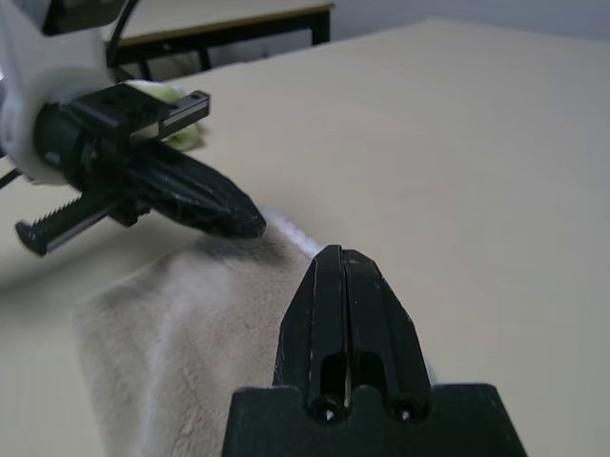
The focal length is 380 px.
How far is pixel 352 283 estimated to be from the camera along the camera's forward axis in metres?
0.103

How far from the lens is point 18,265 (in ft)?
0.919

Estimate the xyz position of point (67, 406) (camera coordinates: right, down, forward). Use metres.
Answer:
(-0.122, 0.092, 0.195)

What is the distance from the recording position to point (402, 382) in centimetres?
7.1

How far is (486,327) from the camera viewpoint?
23.6 cm

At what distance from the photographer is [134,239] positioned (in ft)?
0.993

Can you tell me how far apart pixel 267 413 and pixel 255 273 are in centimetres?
19.8

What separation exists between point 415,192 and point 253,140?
0.676ft

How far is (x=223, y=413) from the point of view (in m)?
0.186

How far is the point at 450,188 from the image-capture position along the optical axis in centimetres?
36.6

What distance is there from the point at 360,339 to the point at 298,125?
0.440m

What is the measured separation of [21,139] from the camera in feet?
0.720

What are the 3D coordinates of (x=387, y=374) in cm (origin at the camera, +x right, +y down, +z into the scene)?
(1.7, 2.8, 7.2)

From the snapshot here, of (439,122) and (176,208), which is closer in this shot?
(176,208)

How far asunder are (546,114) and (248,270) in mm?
504

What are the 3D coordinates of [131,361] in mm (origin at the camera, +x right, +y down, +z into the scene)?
(-96, 75, 212)

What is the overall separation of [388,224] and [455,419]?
26.8cm

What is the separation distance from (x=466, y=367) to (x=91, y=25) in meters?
0.285

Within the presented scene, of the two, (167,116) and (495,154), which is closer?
(167,116)

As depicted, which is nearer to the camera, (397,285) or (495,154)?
(397,285)

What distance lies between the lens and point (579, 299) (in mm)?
255
